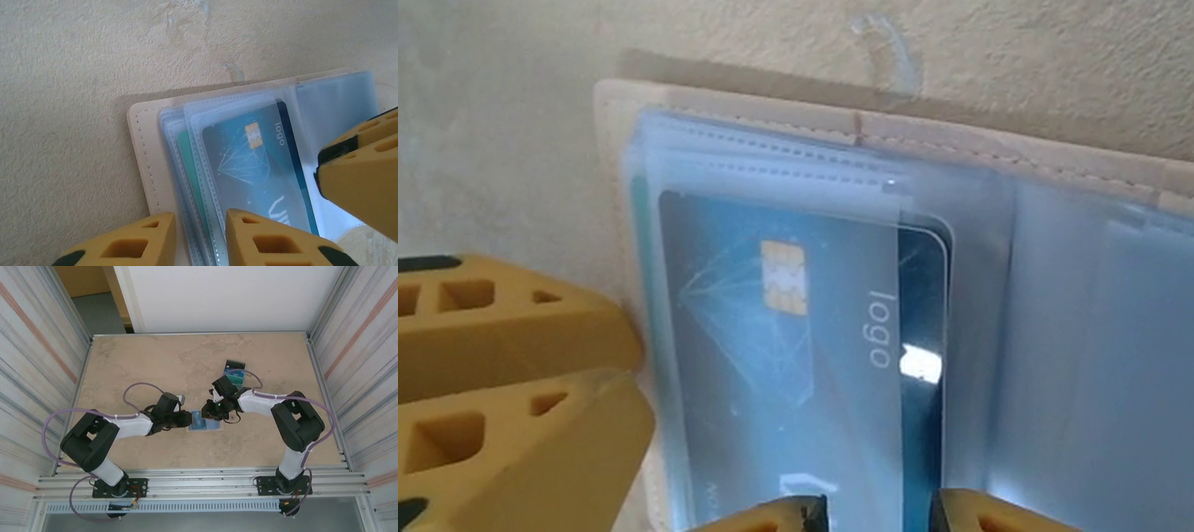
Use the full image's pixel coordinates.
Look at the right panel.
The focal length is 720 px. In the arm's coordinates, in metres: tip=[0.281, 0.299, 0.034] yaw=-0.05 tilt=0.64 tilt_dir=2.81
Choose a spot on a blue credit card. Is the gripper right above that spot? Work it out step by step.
Blue credit card: pixel (790, 361)
Spot straight below the gripper: (936, 475)
Offset right in the image ≈ -0.027 m
Offset up in the image ≈ 0.012 m
Image right, in the arm's axes = (cos(yaw), sin(yaw)) = (cos(-0.05), sin(-0.05)) = (0.999, -0.050)
Image up, in the arm's axes = (-sin(yaw), cos(yaw)) = (0.050, 0.999)
Move = offset right × image right + offset up × image up = -0.027 × (0.999, -0.050) + 0.012 × (0.050, 0.999) = (-0.026, 0.013) m
Target = tip + move = (0.281, 0.299) + (-0.026, 0.013) = (0.255, 0.312) m
Length of the move = √((-0.026)² + 0.013²) = 0.029 m
Lined up (within 0.02 m)? 0.029 ≥ 0.02, so no
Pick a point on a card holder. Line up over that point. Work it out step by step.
Card holder: pixel (1116, 379)
Spot straight below the gripper: (936, 475)
Offset right in the image ≈ 0.021 m
Offset up in the image ≈ 0.018 m
Image right, in the arm's axes = (cos(yaw), sin(yaw)) = (cos(-0.05), sin(-0.05)) = (0.999, -0.050)
Image up, in the arm's axes = (-sin(yaw), cos(yaw)) = (0.050, 0.999)
Move = offset right × image right + offset up × image up = 0.021 × (0.999, -0.050) + 0.018 × (0.050, 0.999) = (0.022, 0.017) m
Target = tip + move = (0.281, 0.299) + (0.022, 0.017) = (0.303, 0.316) m
Length of the move = √(0.022² + 0.017²) = 0.028 m
Already lined up (within 0.02 m)? 0.028 ≥ 0.02, so no
